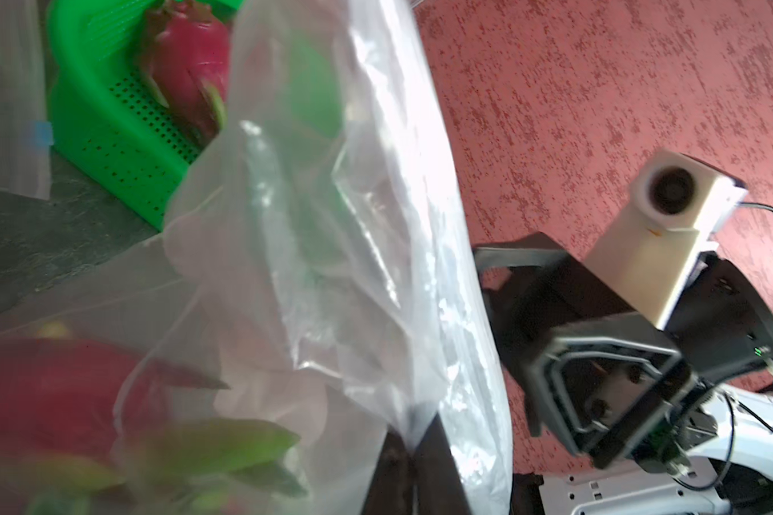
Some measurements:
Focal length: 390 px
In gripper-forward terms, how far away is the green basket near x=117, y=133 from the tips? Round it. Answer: 19 centimeters.
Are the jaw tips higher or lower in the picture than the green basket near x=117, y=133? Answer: Lower.
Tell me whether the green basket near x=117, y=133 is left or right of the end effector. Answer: Left.
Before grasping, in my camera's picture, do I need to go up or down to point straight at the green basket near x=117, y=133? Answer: Up.
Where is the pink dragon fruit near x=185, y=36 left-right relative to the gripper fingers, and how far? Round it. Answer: 21 centimeters left.
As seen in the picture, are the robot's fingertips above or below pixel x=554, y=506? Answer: Above.
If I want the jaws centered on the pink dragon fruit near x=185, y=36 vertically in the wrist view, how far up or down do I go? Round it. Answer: 6 centimeters up.
